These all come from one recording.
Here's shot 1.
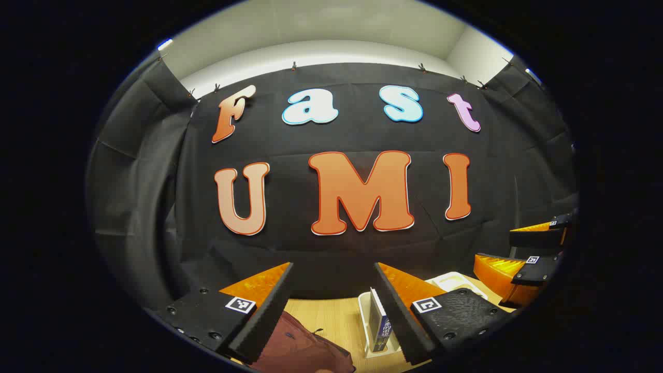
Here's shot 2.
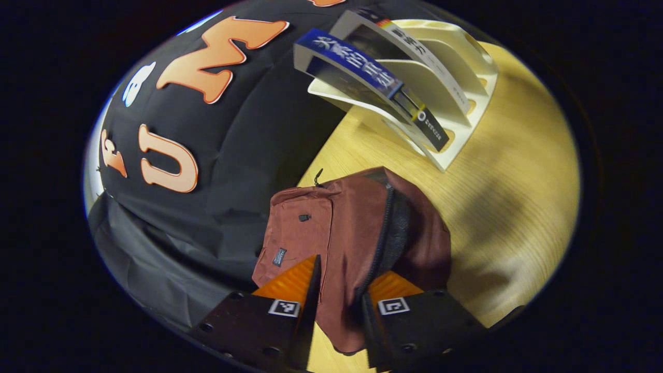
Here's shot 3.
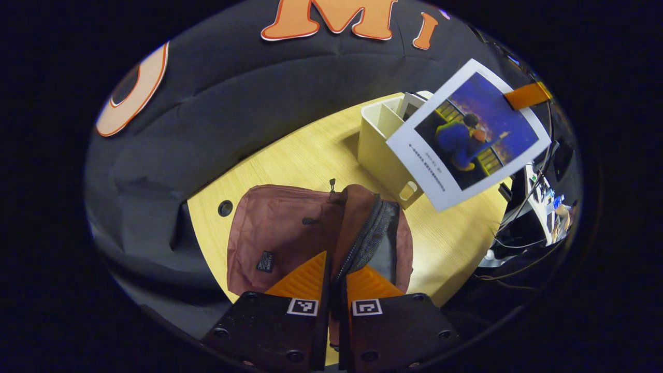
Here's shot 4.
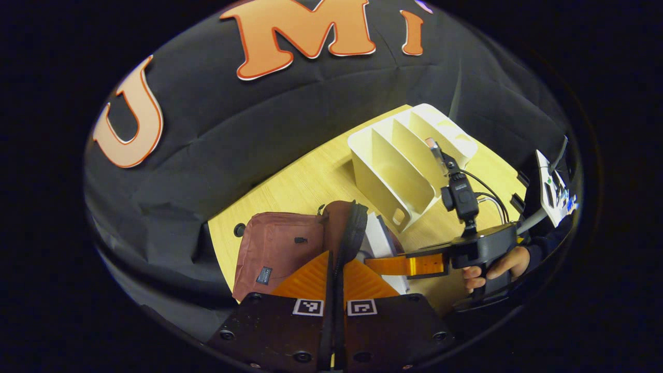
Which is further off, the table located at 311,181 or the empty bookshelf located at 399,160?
table
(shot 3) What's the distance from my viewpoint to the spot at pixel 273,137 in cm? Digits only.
47.2
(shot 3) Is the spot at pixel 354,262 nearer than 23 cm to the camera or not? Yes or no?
Yes
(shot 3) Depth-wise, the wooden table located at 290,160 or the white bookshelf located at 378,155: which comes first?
white bookshelf
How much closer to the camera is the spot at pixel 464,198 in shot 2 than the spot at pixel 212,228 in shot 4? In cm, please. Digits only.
35.8
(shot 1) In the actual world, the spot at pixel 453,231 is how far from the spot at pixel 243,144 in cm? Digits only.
93.5
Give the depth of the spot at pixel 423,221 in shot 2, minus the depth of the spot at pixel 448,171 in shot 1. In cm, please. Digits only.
-37.6
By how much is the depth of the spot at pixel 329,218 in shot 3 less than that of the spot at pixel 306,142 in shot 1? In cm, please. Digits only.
24.6
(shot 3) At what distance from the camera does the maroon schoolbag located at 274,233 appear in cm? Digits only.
31.0
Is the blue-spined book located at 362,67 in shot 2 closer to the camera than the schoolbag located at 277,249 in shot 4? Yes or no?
Yes
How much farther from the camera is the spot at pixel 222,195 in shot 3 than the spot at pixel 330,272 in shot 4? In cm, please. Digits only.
33.6
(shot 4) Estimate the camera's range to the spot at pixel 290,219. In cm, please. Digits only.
37.9
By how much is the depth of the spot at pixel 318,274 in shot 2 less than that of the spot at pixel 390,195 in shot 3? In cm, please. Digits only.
32.2
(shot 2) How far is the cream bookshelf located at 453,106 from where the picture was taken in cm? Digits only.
14.2
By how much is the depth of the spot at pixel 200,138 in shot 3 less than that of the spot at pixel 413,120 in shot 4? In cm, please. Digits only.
13.2
